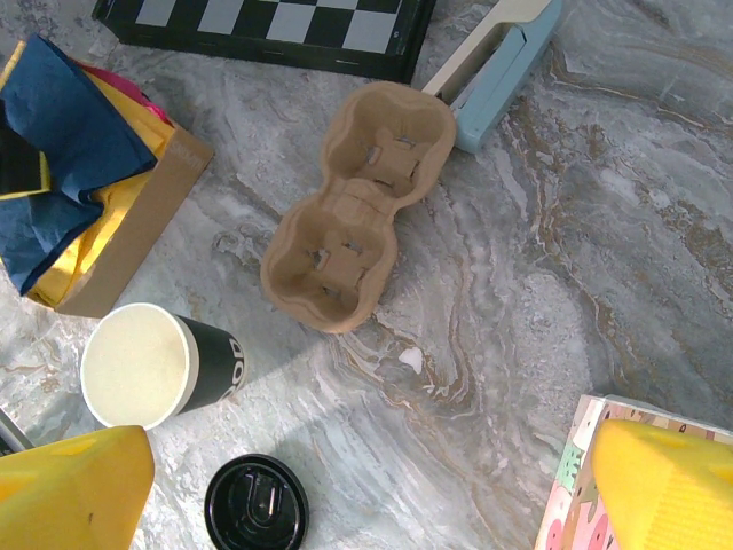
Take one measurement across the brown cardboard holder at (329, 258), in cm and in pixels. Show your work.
Physical span ≈ 21.2 cm
Edges: (300, 321), (412, 89)
Apparent span = √((412 - 300)² + (321 - 89)²) = 258 px
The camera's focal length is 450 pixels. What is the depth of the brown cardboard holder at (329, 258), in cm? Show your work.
Depth = focal length · physical span / apparent span = 450 · 21.2 / 258 = 37.0 cm
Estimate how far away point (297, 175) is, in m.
0.432
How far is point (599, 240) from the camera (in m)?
0.357
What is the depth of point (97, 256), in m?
0.403
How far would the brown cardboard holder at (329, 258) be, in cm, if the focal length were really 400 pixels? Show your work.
Depth = focal length · physical span / apparent span = 400 · 21.2 / 258 = 32.9 cm
